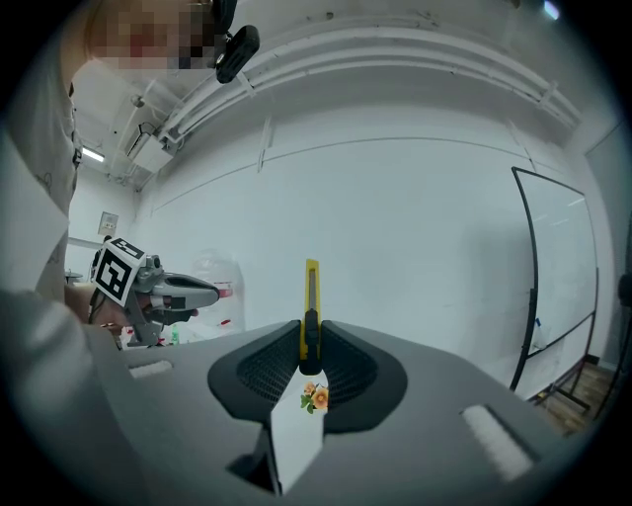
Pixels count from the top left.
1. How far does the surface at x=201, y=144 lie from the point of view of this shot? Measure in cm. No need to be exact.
160 cm.
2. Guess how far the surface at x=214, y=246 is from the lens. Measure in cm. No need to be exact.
113 cm.
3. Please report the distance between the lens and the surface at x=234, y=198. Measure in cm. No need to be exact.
114 cm.
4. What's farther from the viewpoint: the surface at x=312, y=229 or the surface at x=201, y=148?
The surface at x=201, y=148.
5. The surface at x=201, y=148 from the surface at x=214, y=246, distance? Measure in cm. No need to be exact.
164 cm.
